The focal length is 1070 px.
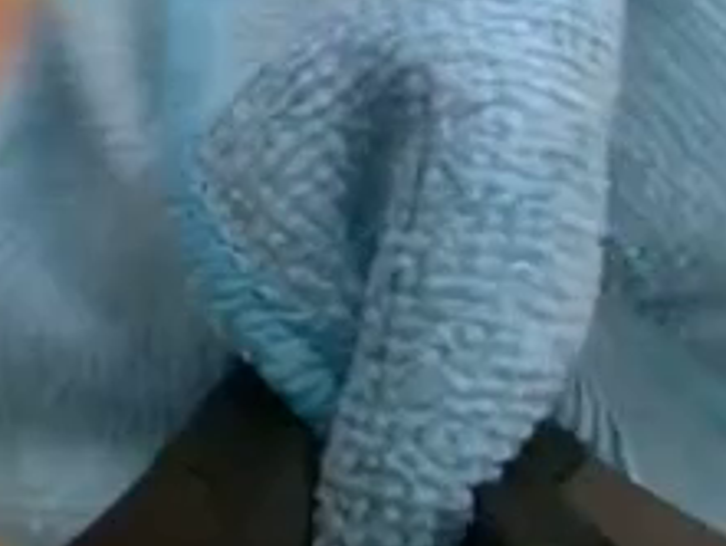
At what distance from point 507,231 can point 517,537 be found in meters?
0.026

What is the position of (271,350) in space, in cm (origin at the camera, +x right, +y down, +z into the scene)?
(-0.8, 0.6, 8.8)

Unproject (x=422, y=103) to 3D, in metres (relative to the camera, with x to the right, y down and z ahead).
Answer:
(0.005, -0.014, 0.087)

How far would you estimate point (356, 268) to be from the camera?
0.088 m

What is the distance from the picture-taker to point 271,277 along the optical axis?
0.292 feet

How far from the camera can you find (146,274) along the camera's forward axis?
120 mm

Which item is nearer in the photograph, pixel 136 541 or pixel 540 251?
pixel 136 541

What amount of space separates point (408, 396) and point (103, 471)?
0.059m

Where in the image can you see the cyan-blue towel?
[395, 452]

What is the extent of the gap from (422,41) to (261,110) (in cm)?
1.5

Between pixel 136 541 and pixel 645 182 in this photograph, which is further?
pixel 645 182

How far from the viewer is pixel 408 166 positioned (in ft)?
0.284

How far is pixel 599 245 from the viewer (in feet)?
0.291

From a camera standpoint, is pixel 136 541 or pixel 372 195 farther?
pixel 372 195

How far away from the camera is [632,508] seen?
0.071m

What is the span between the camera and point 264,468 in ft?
0.242

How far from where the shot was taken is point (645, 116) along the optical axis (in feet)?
0.354
